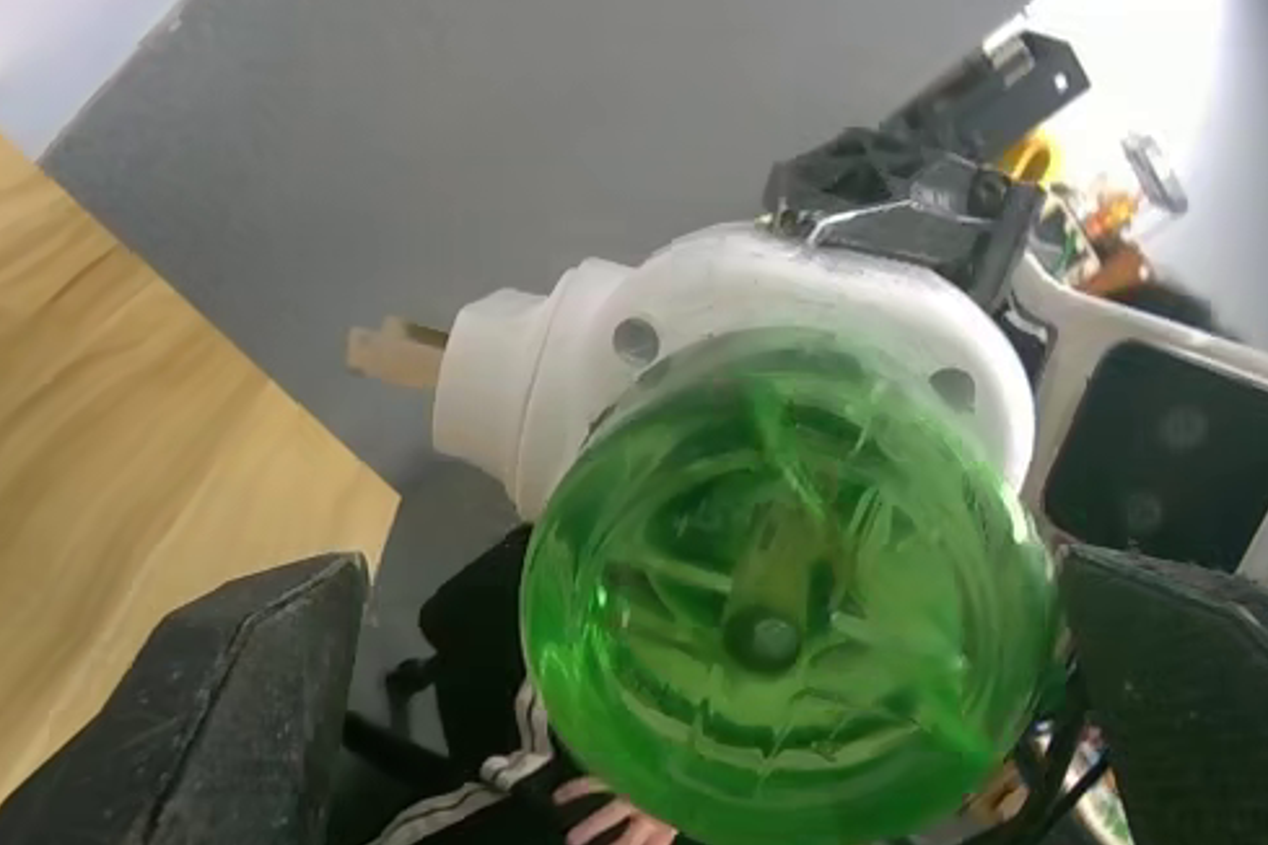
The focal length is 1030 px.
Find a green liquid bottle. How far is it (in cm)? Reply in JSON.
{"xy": [789, 600], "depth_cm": 10.0}
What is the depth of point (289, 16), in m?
0.665
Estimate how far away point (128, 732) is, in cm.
6.6
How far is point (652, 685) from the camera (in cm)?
10.3
